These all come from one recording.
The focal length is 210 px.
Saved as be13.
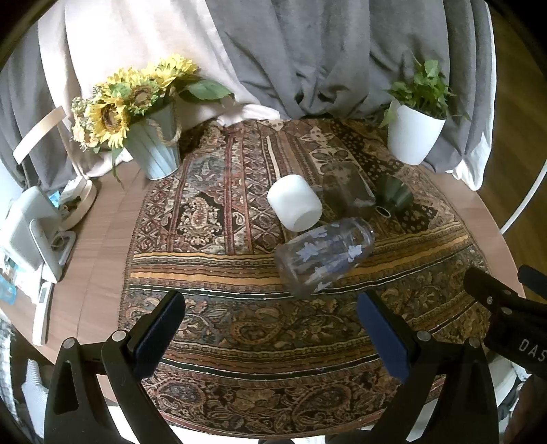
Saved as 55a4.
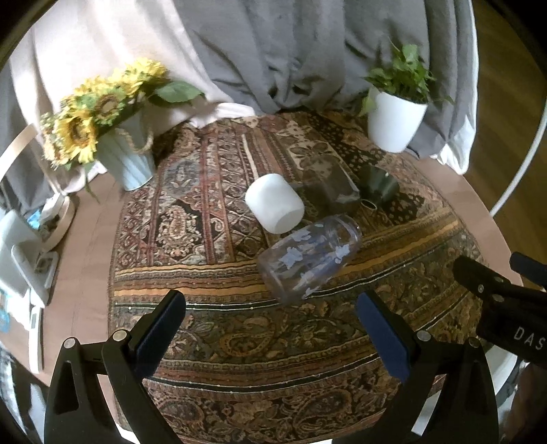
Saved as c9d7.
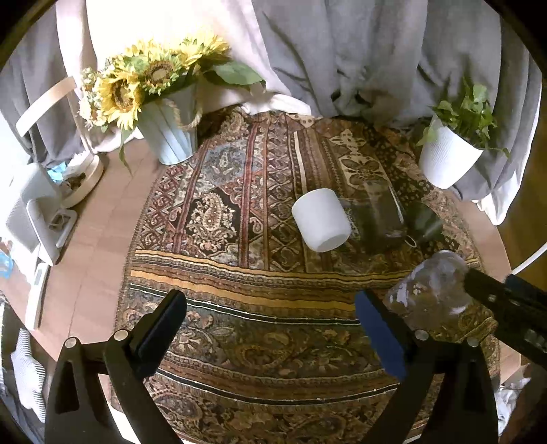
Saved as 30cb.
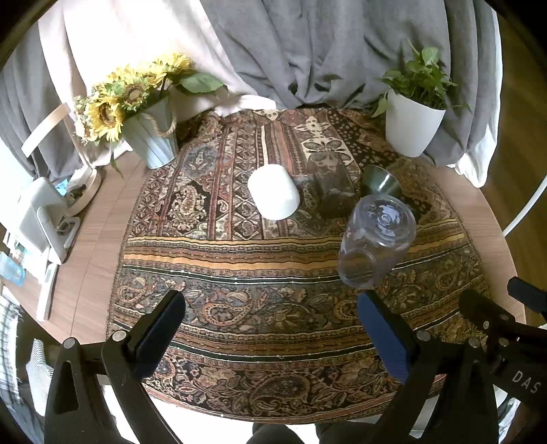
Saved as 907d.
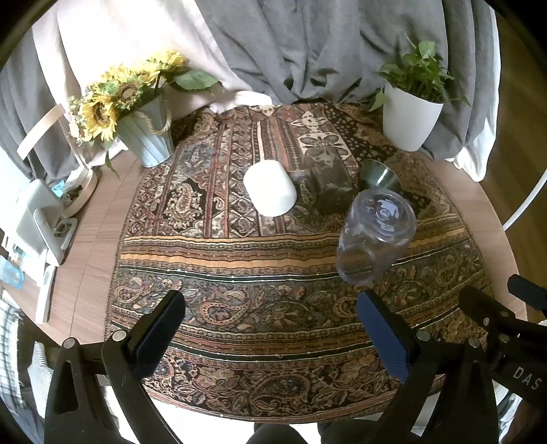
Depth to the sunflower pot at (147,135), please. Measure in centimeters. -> 36.3 cm.
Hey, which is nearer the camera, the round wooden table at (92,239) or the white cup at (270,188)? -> The white cup.
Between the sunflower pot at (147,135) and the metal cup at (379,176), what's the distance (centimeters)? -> 45.8 cm.
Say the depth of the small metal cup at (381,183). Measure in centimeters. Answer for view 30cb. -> 28.9 cm.
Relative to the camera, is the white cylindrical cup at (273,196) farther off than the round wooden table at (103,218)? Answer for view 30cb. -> No.
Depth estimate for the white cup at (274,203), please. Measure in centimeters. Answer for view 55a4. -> 26.8 cm.
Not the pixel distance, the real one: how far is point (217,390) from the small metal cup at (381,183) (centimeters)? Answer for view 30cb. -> 37.1 cm.
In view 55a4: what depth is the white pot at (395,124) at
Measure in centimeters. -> 36.0 cm.
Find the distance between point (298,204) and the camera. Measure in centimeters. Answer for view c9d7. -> 26.8 cm.
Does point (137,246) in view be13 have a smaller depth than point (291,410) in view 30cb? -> No.
